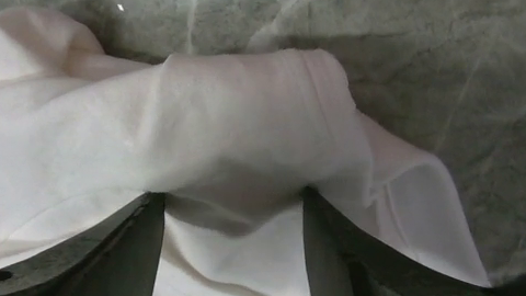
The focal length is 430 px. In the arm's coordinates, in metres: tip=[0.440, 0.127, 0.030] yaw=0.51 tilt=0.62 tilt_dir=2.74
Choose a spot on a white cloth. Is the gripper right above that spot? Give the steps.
White cloth: at (25, 134)
Going straight down, the gripper lands at: (232, 199)
Gap right in the image ≈ -0.066 m
Gap up in the image ≈ 0.022 m
Image right, in the arm's axes = (cos(yaw), sin(yaw)) = (cos(0.51), sin(0.51)) = (0.873, 0.488)
Image up, in the arm's axes = (-sin(yaw), cos(yaw)) = (-0.488, 0.873)
Move = gap right · image right + gap up · image up = -0.066 · (0.873, 0.488) + 0.022 · (-0.488, 0.873) = (-0.068, -0.013) m
New position = tip + move = (0.440, 0.127) + (-0.068, -0.013) = (0.372, 0.114) m
Distance to move = √((-0.068)² + (-0.013)²) = 0.069 m
Lined up (within 0.02 m)? 0.069 ≥ 0.02, so no
